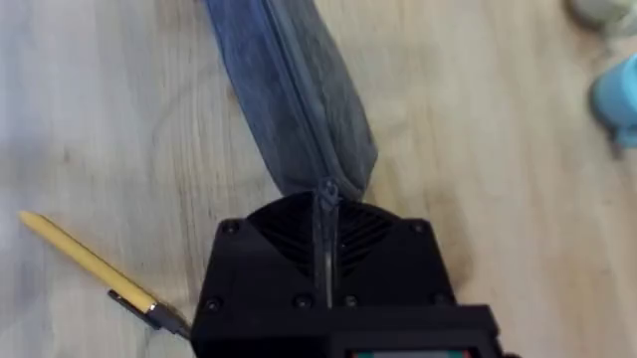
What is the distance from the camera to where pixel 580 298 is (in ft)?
0.920

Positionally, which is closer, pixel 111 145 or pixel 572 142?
pixel 111 145

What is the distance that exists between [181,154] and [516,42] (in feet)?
0.942

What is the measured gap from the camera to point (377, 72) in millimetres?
294

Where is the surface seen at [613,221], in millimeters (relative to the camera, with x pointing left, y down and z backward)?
(-233, 38, -291)

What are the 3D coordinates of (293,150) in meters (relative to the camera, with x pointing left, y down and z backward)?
(0.018, -0.014, -0.223)

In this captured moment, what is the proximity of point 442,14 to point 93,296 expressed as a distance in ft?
1.132

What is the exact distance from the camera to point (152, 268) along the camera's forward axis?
26.0 cm

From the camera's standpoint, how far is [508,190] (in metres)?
0.288

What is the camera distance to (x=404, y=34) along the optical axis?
300 millimetres

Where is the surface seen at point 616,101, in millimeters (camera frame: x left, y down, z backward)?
(-221, -54, -273)

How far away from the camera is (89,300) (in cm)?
25.4

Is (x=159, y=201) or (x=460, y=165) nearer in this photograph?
(x=159, y=201)

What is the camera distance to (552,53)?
1.008ft

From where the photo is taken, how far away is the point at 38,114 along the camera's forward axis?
27.0 cm

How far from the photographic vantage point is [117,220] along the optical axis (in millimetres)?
263

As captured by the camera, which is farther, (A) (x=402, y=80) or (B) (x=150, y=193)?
(A) (x=402, y=80)

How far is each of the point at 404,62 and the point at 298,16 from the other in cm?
11.1

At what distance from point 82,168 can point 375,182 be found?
0.715 feet

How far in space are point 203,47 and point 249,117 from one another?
80 mm

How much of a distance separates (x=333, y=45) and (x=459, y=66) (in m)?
0.117
